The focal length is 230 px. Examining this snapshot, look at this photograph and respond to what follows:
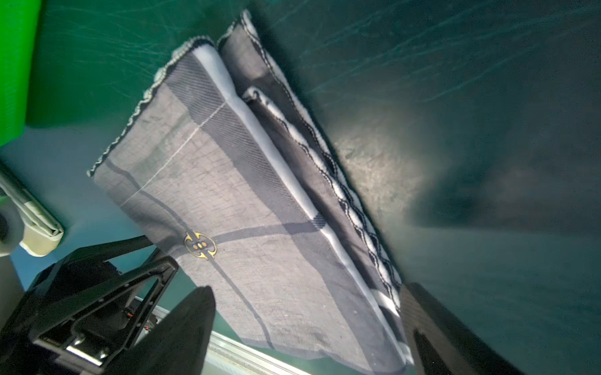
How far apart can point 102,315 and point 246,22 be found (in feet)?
0.697

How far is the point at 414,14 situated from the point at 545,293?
0.128m

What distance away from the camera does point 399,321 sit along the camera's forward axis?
14.4 centimetres

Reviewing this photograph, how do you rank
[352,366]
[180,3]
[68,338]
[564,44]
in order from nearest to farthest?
[564,44] < [180,3] < [68,338] < [352,366]

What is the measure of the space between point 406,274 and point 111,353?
0.214 metres

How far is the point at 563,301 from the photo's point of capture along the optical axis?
103 mm

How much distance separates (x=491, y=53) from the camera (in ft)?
0.234

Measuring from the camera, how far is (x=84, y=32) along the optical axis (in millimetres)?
141

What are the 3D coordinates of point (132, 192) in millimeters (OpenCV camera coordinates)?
(-137, 3, 184)

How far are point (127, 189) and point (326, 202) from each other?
168 millimetres

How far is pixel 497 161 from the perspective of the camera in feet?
0.282

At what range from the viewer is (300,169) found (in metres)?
0.118

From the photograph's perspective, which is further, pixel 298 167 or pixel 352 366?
pixel 352 366

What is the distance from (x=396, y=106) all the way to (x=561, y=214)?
0.242 feet

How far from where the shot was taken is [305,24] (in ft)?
0.292

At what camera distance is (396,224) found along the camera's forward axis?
118mm

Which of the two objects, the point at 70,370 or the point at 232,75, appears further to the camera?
the point at 70,370

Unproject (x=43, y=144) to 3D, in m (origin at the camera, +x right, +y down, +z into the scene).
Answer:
(-0.293, -0.045, 0.255)

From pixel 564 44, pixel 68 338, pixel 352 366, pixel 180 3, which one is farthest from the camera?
pixel 352 366

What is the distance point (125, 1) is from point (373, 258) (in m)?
0.188

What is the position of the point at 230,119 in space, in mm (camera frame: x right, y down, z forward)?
(-34, -31, 109)

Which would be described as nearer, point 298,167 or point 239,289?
point 298,167

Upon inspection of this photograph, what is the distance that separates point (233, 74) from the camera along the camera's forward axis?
106 millimetres
